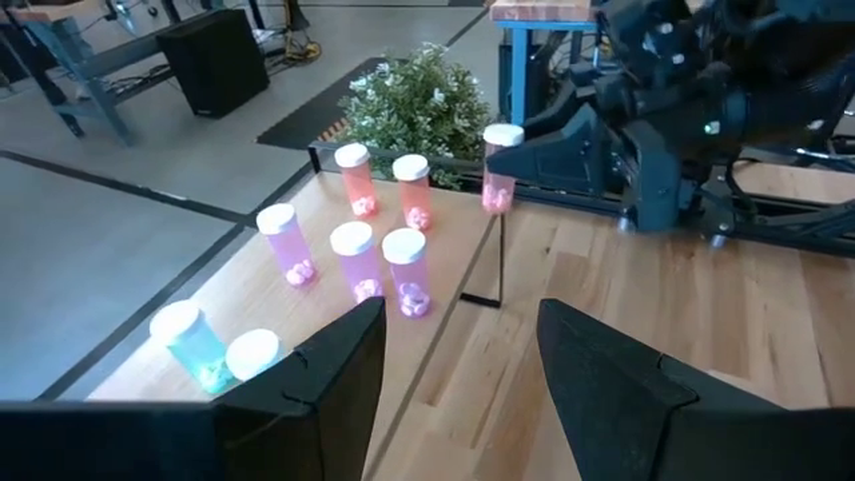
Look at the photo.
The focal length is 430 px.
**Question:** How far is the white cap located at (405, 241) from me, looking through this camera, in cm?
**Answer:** 26.8 centimetres

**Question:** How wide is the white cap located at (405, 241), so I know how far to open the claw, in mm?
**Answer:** 26 millimetres

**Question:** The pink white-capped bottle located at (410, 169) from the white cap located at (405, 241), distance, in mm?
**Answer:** 85 millimetres

